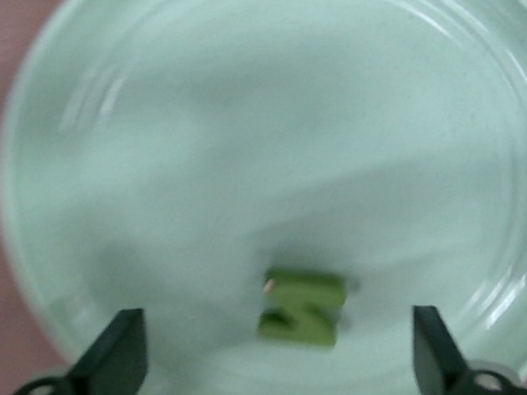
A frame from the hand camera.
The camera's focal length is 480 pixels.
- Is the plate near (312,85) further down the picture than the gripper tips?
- No.
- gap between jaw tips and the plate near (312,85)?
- 8.0 centimetres.
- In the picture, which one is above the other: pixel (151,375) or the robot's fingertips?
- The robot's fingertips.
